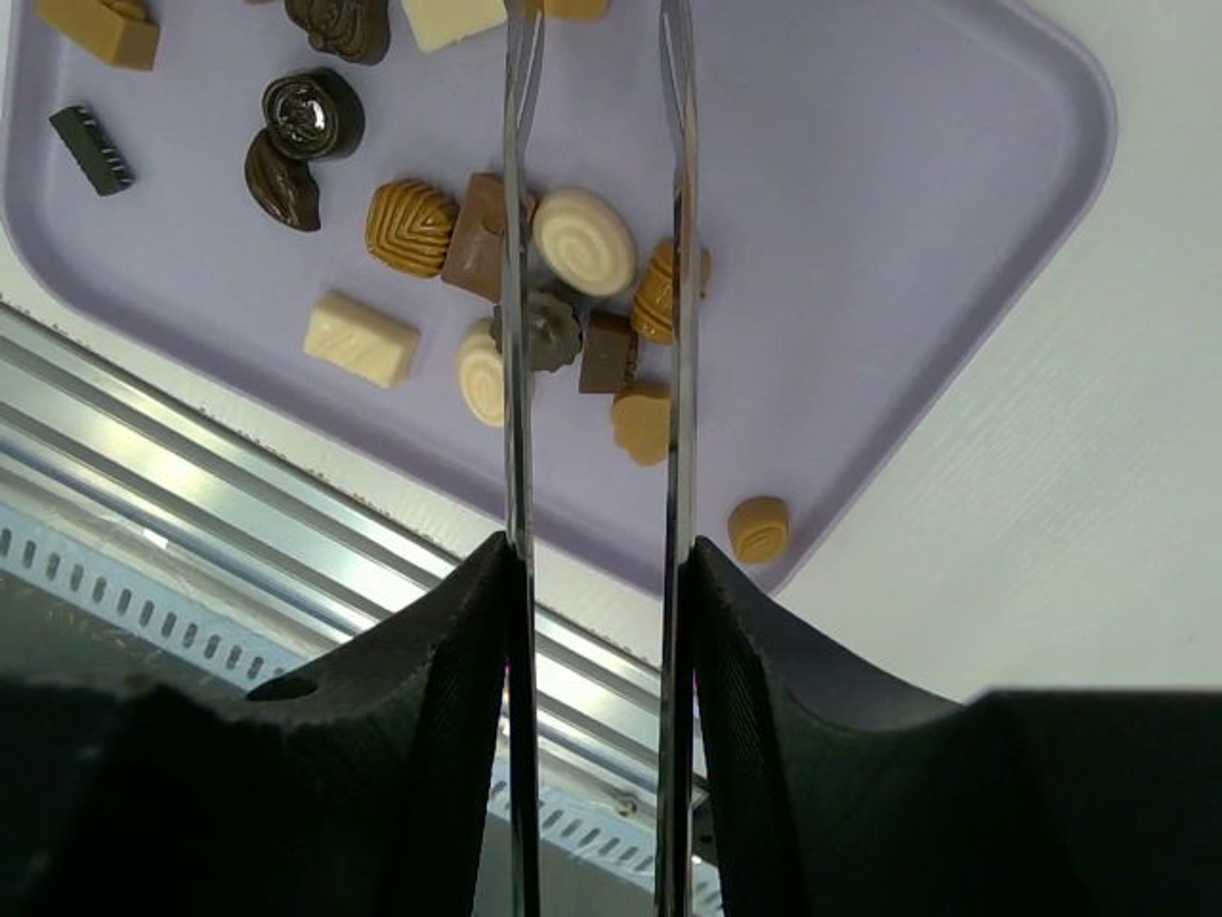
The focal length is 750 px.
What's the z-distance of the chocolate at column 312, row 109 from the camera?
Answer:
about 22.3 centimetres
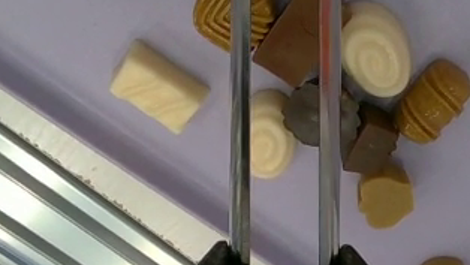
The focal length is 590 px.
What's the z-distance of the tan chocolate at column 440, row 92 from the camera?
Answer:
about 22.4 centimetres
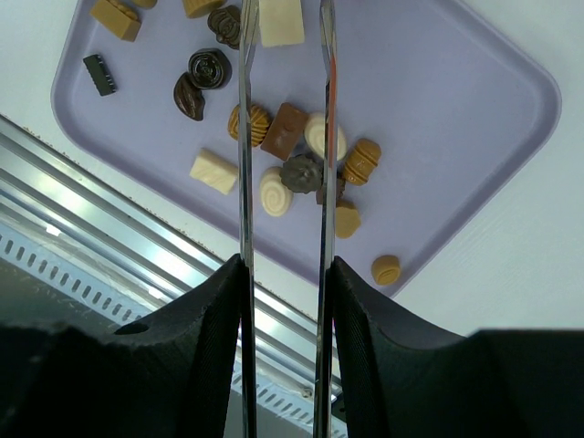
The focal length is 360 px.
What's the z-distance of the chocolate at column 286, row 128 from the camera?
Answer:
about 24.5 centimetres
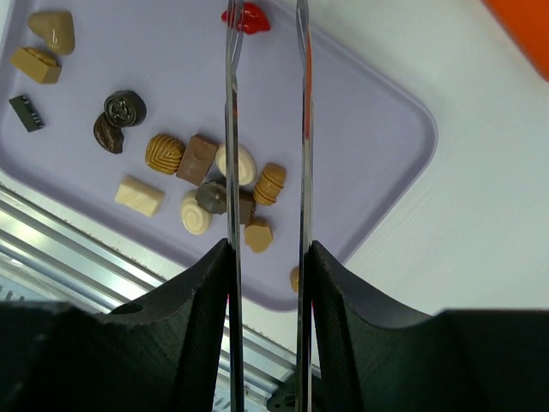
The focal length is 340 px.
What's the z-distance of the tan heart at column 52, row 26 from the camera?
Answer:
about 22.8 centimetres
